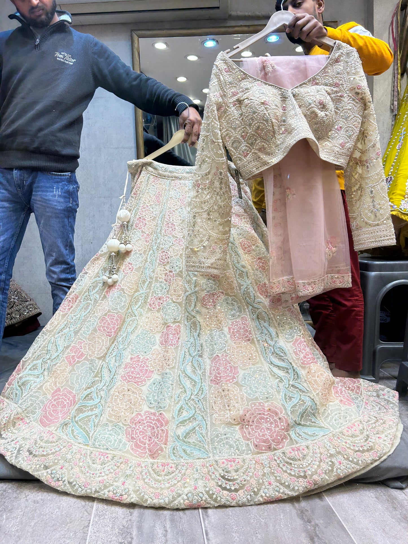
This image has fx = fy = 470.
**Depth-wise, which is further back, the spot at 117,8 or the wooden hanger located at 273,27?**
spot at 117,8

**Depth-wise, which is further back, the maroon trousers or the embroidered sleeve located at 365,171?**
maroon trousers

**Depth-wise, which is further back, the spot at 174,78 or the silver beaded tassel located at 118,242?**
spot at 174,78

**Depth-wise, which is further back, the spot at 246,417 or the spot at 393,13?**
spot at 393,13

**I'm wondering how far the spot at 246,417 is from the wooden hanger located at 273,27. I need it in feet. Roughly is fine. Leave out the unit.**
4

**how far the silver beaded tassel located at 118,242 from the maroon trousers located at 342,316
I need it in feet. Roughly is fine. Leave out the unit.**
3

